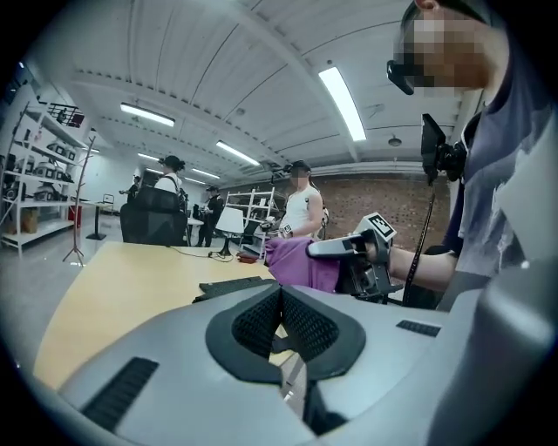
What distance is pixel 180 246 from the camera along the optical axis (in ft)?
2.996

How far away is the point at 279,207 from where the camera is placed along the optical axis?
401.6 cm

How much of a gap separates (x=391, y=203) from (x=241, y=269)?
116.42 inches

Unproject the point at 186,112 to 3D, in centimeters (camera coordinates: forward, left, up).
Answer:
(165.7, 167.8, 196.4)

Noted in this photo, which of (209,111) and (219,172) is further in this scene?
(219,172)

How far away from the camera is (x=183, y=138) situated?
281.9cm

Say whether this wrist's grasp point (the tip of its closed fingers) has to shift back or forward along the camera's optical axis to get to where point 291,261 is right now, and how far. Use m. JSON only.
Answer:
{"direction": "forward", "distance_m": 0.113}

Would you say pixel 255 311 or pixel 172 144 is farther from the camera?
pixel 172 144

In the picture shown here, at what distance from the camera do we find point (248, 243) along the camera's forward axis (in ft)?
11.883

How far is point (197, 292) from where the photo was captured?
421 millimetres

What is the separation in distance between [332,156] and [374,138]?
113.3 centimetres

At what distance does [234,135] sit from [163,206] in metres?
2.360

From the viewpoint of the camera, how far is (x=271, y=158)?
10.714ft

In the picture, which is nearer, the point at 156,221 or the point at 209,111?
the point at 156,221

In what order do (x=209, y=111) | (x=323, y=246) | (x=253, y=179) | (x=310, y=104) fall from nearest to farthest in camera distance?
(x=323, y=246) → (x=310, y=104) → (x=209, y=111) → (x=253, y=179)

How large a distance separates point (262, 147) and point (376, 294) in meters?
3.485

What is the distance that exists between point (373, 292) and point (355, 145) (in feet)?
9.798

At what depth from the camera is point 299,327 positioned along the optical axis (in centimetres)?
7.9

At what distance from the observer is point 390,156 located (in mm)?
2164

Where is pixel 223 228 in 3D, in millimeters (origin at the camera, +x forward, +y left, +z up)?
(911, 406, -49)

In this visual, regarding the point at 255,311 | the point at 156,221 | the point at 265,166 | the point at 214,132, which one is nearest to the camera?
the point at 255,311

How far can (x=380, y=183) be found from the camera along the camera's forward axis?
7.760 ft

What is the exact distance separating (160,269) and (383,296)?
2.602 ft

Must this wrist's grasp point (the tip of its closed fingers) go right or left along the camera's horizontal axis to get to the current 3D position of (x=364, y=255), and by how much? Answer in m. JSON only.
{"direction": "right", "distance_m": 0.142}

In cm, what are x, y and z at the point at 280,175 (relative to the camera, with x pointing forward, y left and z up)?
(392.4, -1.8, 142.9)

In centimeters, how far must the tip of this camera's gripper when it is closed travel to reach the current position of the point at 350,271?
16.3

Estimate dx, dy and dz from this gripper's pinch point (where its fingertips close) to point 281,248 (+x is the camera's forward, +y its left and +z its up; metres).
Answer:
(0.132, 0.005, 0.003)
